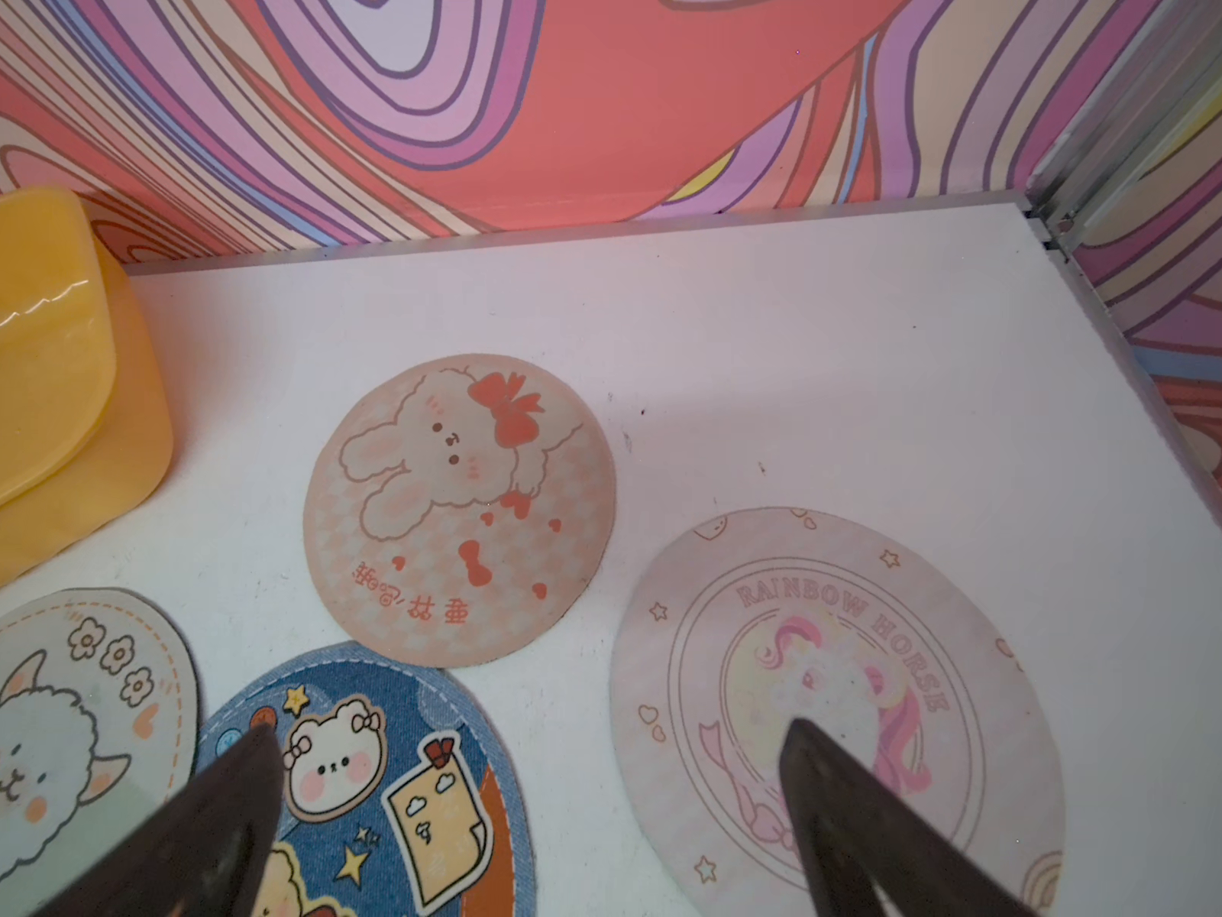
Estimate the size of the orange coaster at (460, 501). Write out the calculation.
Actual span ≈ 17.7 cm
Edges: (367, 645), (551, 375)
Span in the image = √((551 - 367)² + (645 - 375)²) = 327 px
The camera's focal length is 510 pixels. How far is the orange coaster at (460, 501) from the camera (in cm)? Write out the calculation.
Distance from the camera = focal length × actual span / span in the image = 510 × 17.7 / 327 = 27.6 cm
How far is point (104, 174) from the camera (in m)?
0.389
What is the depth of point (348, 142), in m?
0.365
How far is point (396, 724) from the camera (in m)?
0.241
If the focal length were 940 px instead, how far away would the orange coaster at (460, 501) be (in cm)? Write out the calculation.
Distance from the camera = focal length × actual span / span in the image = 940 × 17.7 / 327 = 50.9 cm
